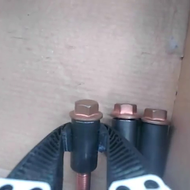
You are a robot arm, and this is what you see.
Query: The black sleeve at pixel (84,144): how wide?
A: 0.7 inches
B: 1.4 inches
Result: A: 0.7 inches
